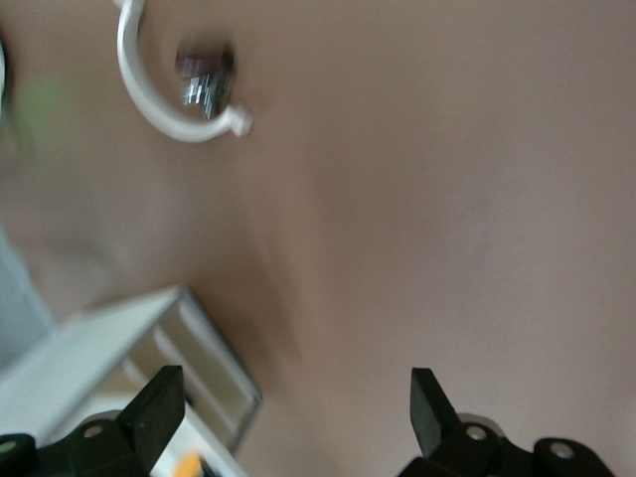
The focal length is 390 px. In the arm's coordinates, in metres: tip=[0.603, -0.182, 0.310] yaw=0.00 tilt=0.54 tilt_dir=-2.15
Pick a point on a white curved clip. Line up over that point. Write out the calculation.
White curved clip: pixel (175, 124)
Where the gripper would land: (400, 158)
Offset right in the picture ≈ -0.276 m
Offset up in the picture ≈ 0.024 m
Picture right, in the arm's axes = (cos(yaw), sin(yaw)) = (cos(0.00), sin(0.00)) = (1.000, 0.000)
Picture up, in the arm's axes = (-sin(yaw), cos(yaw)) = (0.000, 1.000)
Move = offset right × picture right + offset up × picture up = -0.276 × (1.000, 0.000) + 0.024 × (0.000, 1.000) = (-0.276, 0.024) m
New position = tip + move = (0.603, -0.182) + (-0.276, 0.024) = (0.327, -0.158) m
Length of the move = √((-0.276)² + 0.024²) = 0.277 m
Lined up already (within 0.02 m)? 0.277 ≥ 0.02, so no
